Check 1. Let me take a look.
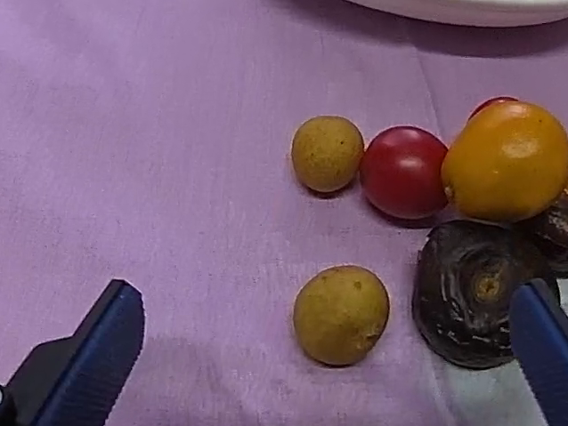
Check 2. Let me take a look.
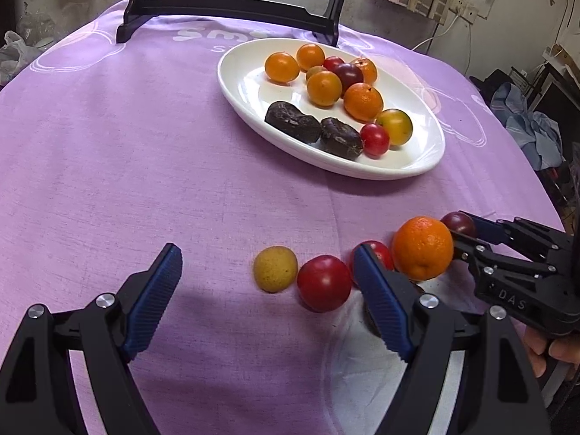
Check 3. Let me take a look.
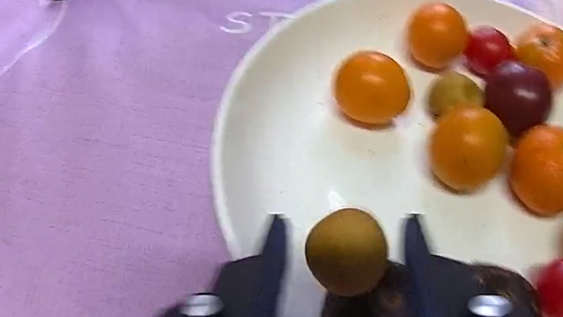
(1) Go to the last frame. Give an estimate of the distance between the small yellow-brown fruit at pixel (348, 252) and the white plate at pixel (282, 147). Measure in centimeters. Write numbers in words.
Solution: ten centimetres
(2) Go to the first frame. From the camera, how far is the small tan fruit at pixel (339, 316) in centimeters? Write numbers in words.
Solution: fourteen centimetres
